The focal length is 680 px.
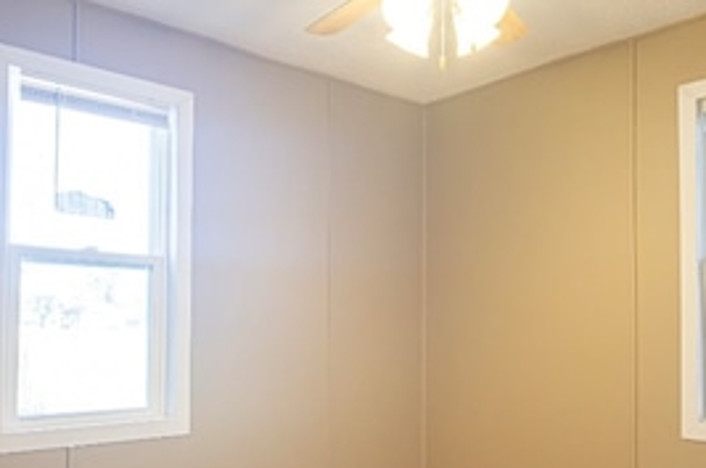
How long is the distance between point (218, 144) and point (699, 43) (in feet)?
7.86

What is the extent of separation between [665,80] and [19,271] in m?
3.11

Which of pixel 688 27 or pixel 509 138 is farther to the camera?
pixel 509 138

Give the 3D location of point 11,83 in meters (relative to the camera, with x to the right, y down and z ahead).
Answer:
(-1.46, -0.63, 3.07)

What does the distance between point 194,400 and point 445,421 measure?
5.49 ft

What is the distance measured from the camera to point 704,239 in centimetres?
318

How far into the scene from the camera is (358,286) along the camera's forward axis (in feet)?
13.7

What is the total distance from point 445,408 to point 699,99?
89.4 inches

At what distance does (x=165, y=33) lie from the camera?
351 centimetres

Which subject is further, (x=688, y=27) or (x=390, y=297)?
(x=390, y=297)

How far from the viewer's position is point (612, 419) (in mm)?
3369

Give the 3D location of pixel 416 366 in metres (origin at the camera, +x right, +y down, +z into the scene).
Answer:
(0.42, 0.89, 4.40)

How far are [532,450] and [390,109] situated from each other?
2.29 metres

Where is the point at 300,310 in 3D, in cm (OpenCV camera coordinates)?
(-30, 46, 387)

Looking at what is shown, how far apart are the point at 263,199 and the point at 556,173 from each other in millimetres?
1629

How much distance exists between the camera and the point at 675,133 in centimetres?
330

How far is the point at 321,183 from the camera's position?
4.05 m

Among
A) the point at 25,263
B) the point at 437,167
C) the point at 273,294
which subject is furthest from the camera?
the point at 437,167

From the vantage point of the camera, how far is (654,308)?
327 centimetres

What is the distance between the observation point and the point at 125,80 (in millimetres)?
3346

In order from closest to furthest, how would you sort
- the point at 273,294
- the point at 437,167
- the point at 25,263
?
the point at 25,263
the point at 273,294
the point at 437,167

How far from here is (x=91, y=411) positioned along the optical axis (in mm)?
3117

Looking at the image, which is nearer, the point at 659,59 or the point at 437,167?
the point at 659,59
